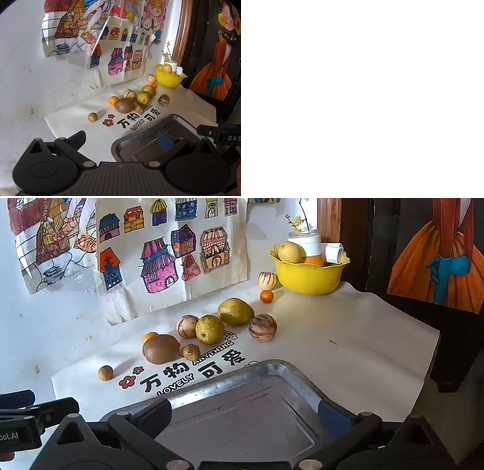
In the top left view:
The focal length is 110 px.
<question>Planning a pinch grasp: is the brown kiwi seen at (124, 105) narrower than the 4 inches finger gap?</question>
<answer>Yes.</answer>
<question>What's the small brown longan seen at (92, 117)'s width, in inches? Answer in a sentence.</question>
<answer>The small brown longan seen at (92, 117) has a width of 1.1 inches.</answer>
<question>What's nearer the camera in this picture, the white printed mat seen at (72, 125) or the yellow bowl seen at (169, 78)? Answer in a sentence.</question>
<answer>Of the white printed mat seen at (72, 125) and the yellow bowl seen at (169, 78), the lower depth value goes to the white printed mat.</answer>
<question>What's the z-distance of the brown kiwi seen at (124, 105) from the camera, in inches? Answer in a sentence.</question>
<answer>The estimated depth of the brown kiwi seen at (124, 105) from the camera is 13.8 inches.</answer>
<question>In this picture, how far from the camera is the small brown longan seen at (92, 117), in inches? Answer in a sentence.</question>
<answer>Looking through the camera, the small brown longan seen at (92, 117) is about 12.1 inches away.</answer>
